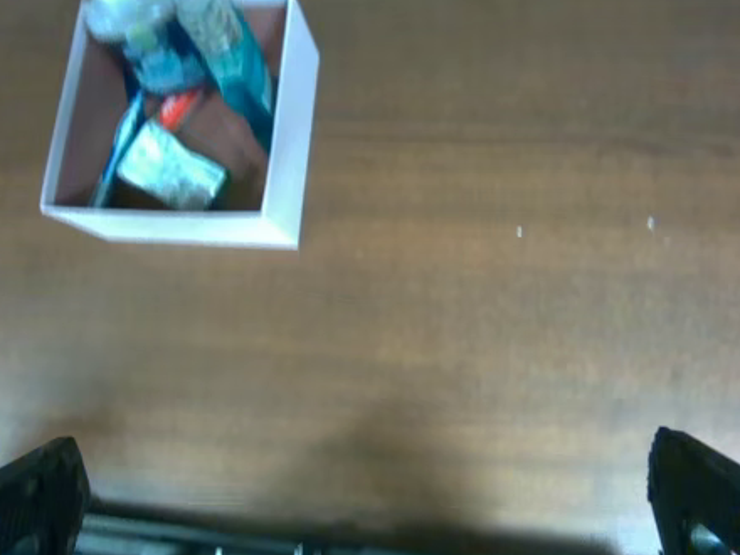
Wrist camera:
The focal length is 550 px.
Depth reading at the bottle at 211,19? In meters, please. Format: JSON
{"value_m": 0.344}

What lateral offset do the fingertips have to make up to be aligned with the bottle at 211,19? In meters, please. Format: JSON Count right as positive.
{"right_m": -0.088}

